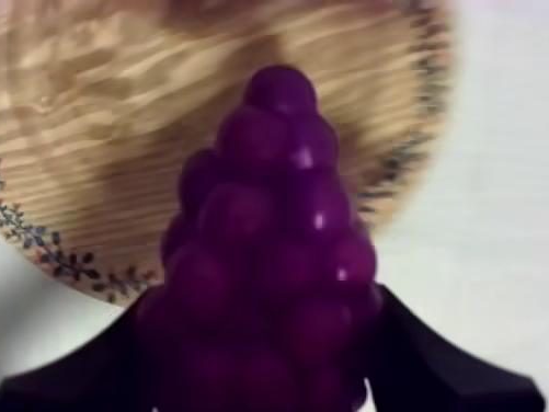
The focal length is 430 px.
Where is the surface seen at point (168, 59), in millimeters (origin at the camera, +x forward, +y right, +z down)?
(209, -56, -76)

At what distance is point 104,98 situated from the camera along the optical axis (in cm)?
20.8

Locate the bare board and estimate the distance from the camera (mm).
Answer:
(121, 98), 210 mm

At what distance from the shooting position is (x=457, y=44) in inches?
9.08

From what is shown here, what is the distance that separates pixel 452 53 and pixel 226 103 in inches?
5.32

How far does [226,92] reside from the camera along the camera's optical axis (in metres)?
0.22

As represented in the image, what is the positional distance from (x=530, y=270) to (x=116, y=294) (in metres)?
0.31

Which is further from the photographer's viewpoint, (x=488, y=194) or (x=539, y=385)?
(x=539, y=385)

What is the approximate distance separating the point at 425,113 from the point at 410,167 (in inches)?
1.31

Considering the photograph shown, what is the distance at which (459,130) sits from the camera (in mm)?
251

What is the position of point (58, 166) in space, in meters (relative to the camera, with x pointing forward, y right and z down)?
(0.211, -0.118, -0.022)

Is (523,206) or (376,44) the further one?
(523,206)

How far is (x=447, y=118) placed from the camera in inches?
9.71

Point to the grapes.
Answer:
(269,247)

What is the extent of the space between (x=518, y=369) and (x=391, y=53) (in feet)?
1.04

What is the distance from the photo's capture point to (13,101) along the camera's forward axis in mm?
195

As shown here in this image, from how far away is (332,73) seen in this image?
8.83 inches

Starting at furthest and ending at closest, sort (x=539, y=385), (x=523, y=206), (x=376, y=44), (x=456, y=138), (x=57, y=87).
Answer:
(x=539, y=385)
(x=523, y=206)
(x=456, y=138)
(x=376, y=44)
(x=57, y=87)

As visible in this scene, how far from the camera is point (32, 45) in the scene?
190mm
